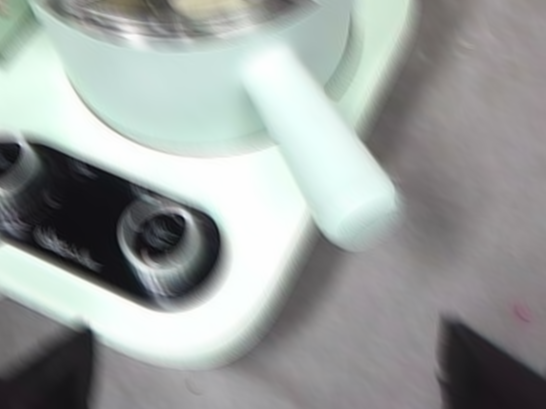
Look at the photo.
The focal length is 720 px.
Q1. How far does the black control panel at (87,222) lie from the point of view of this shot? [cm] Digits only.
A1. 32.6

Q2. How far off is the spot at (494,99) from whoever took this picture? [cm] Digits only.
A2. 41.8

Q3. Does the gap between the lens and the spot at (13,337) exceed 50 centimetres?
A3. no

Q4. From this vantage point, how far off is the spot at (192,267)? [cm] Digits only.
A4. 30.4

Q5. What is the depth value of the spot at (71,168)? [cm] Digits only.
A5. 33.9

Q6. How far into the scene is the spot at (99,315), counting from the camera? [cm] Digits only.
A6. 30.6

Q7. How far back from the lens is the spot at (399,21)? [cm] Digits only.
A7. 37.7

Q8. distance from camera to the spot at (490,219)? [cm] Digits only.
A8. 38.3

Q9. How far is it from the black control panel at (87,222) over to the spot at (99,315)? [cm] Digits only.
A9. 4.5

